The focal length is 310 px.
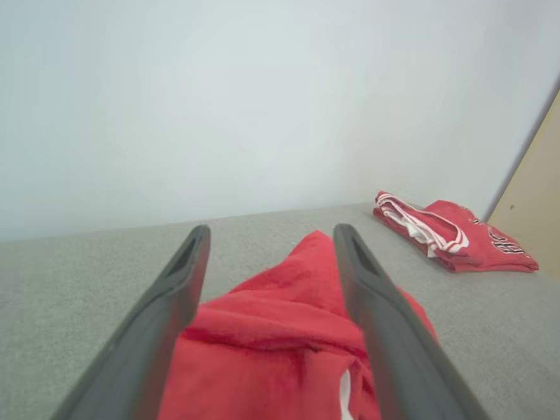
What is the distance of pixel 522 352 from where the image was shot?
0.303 m

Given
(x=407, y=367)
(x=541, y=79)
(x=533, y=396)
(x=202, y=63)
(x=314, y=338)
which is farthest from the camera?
(x=541, y=79)

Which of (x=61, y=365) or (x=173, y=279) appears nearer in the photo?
(x=173, y=279)

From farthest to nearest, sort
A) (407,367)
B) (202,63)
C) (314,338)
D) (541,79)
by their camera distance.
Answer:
(541,79) → (202,63) → (314,338) → (407,367)

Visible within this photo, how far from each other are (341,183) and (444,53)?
0.366m

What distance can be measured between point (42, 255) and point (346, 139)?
0.570 metres

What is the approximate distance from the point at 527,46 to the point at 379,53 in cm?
40.4

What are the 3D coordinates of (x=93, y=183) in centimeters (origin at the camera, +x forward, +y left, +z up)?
(44.2, 27.2, 3.8)

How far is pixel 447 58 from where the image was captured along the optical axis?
71.2 centimetres

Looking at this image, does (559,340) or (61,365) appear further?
(559,340)

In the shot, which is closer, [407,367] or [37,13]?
[407,367]

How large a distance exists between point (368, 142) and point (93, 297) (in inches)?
24.80

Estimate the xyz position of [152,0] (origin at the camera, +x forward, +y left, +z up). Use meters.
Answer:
(0.388, 0.159, 0.263)

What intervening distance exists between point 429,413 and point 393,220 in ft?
1.448

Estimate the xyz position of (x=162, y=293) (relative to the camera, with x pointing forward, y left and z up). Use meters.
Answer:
(0.076, 0.030, -0.021)

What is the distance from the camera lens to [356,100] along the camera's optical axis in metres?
0.636

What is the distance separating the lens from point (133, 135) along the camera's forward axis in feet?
1.458

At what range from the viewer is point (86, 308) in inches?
8.51

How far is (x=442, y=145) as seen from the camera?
32.59 inches

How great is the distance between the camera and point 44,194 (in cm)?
41.3

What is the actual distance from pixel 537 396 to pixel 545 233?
79.0cm

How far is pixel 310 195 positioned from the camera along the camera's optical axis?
68.2cm

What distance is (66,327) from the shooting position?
19.8 centimetres
